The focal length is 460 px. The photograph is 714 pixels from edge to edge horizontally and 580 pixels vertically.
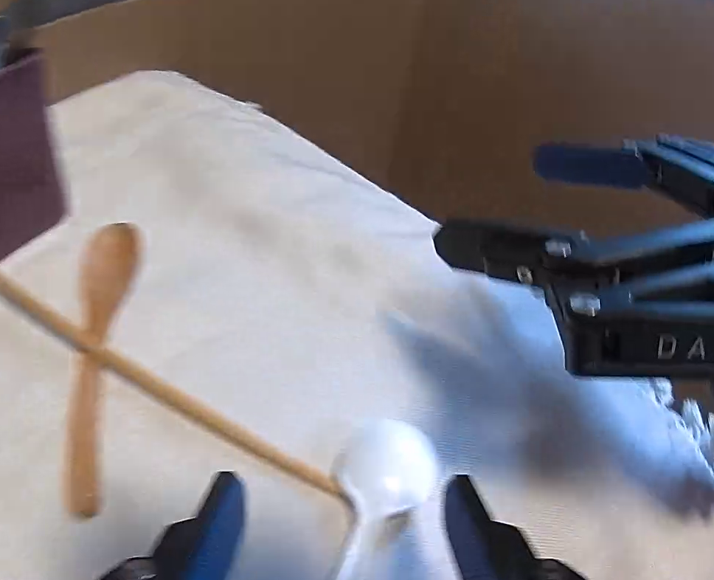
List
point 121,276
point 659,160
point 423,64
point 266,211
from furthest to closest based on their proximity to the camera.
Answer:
point 423,64 > point 266,211 > point 121,276 > point 659,160

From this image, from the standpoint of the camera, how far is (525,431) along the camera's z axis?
17.3 centimetres

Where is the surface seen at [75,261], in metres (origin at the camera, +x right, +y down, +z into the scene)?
(-0.146, -0.020, 0.204)

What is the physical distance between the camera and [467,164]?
2.497 feet

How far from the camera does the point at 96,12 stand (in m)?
0.310

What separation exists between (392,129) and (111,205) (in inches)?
26.11

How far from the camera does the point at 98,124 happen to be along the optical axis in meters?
0.300

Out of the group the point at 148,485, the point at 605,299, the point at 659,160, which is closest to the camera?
the point at 605,299

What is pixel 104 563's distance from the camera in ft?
0.375

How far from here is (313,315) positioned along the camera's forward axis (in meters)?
0.198

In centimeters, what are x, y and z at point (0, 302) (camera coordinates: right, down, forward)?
(-18.1, -0.2, 18.0)

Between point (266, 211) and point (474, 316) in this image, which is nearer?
point (474, 316)

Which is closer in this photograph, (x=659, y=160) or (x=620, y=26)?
(x=659, y=160)

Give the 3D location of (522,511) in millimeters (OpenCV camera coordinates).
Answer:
(64, 82, 149)

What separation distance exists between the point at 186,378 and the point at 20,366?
0.082 metres

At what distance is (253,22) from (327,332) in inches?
17.21

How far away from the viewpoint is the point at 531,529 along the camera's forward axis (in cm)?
14.5

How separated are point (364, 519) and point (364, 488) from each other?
12 mm

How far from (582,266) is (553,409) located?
0.303ft

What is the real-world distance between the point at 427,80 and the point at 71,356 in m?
0.716

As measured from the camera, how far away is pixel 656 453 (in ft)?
0.568

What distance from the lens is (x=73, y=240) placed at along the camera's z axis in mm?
214

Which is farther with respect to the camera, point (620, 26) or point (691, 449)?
point (620, 26)
